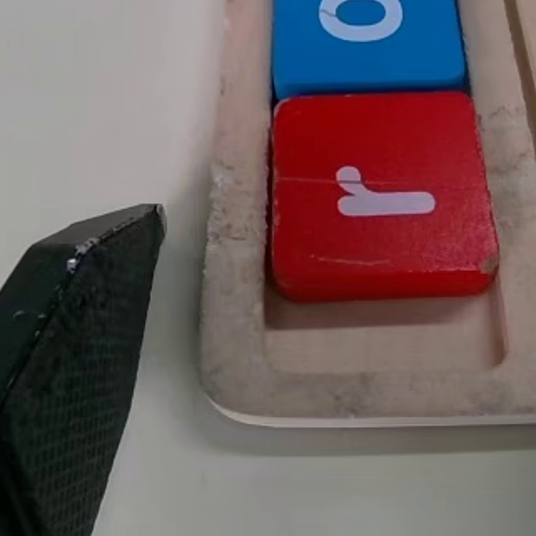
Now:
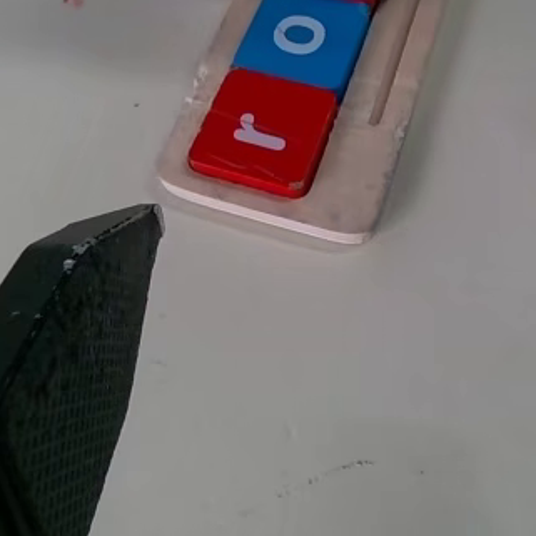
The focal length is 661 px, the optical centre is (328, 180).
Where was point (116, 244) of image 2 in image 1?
on the gripper
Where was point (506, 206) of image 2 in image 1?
out of view
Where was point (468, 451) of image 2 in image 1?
out of view
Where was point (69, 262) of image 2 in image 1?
on the gripper
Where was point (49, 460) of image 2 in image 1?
on the gripper
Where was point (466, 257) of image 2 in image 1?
out of view
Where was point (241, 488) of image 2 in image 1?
out of view
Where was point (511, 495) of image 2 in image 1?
out of view
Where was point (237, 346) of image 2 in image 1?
out of view
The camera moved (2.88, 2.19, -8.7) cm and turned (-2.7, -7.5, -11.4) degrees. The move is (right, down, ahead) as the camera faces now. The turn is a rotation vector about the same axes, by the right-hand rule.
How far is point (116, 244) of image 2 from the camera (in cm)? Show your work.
Match in image 1: it moves with the camera, so can't triangulate
Estimated depth ≈ 8.3 cm
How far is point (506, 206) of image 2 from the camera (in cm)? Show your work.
Match in image 1: out of view, so can't triangulate
Estimated depth ≈ 16.9 cm
